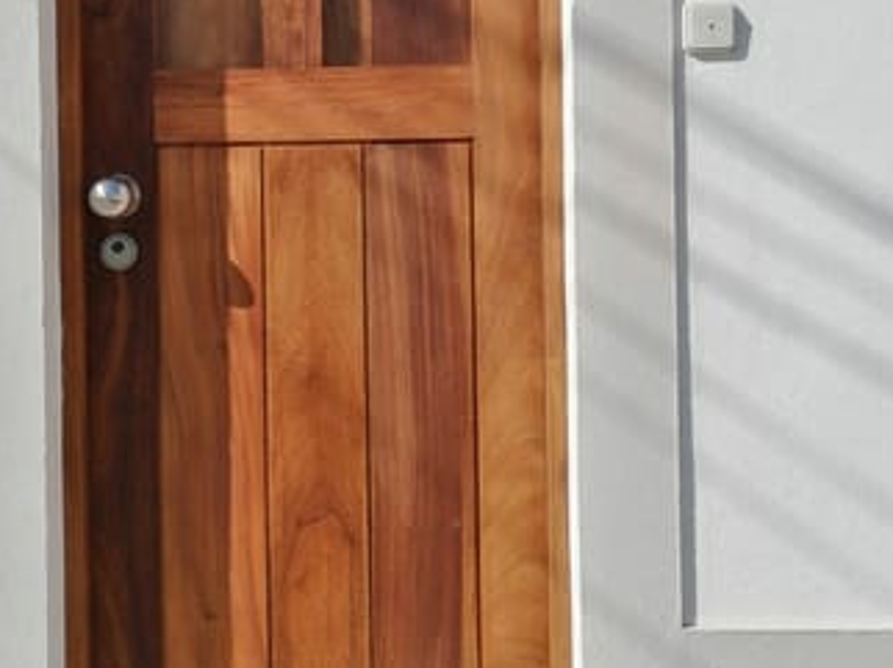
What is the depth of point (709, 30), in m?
2.961
